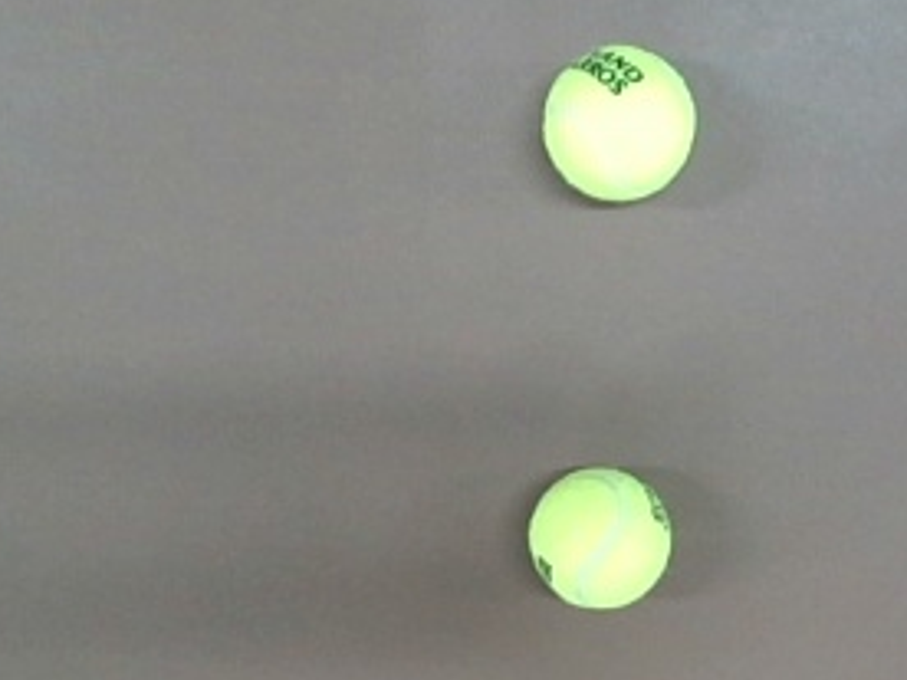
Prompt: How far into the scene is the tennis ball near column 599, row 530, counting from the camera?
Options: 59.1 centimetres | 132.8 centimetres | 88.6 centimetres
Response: 59.1 centimetres

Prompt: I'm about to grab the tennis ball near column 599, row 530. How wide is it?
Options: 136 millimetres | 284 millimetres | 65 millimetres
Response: 65 millimetres

